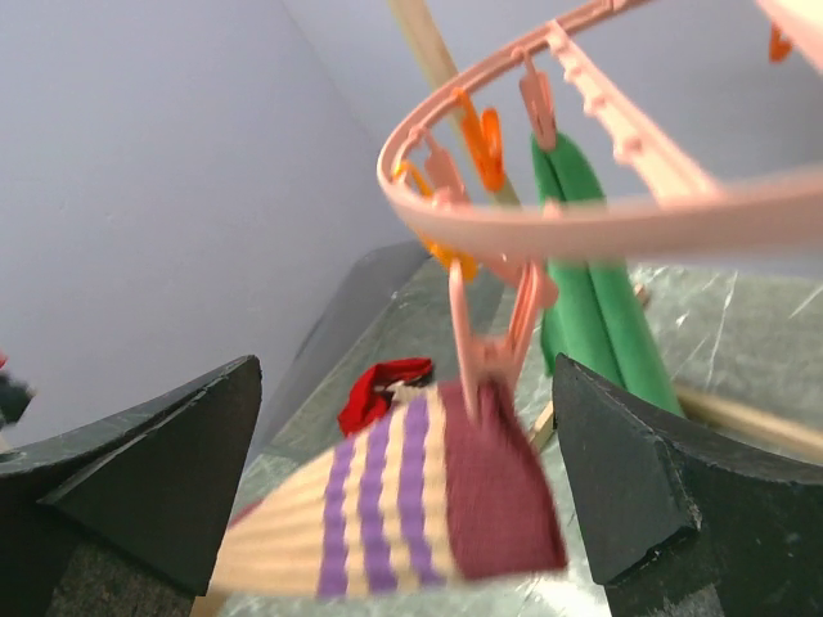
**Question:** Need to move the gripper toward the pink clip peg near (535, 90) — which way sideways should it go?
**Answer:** right

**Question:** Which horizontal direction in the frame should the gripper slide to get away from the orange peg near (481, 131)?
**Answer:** left

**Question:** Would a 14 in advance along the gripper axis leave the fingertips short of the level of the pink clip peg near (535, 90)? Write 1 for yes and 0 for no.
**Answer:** 0

